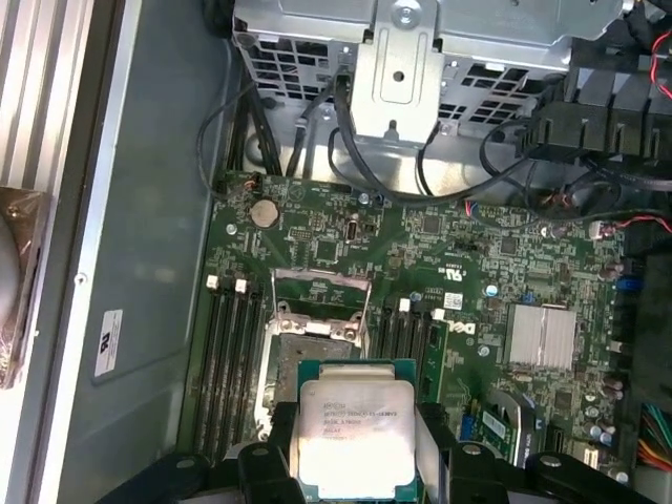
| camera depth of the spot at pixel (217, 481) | 103 mm |
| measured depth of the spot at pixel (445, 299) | 303 mm |
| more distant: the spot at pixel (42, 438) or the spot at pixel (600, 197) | the spot at pixel (600, 197) |
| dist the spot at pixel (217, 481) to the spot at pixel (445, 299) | 230 mm |
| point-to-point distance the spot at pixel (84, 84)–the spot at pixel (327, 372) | 146 mm |
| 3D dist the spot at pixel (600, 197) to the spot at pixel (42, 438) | 358 mm |
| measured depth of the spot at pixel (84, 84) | 162 mm |
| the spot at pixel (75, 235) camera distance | 160 mm |
